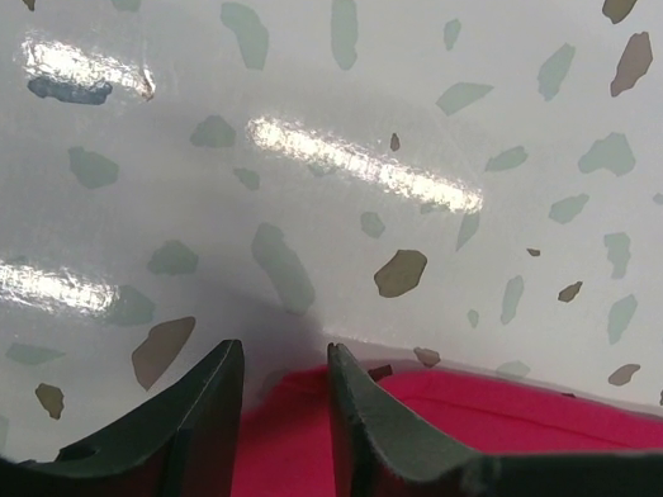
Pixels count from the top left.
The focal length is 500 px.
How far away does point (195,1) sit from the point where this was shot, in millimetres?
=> 130
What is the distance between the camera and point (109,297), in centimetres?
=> 14.2
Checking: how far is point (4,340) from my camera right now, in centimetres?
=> 13.7
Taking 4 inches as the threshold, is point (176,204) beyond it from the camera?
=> Yes
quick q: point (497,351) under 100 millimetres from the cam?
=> No
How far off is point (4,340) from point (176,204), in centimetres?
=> 6.4
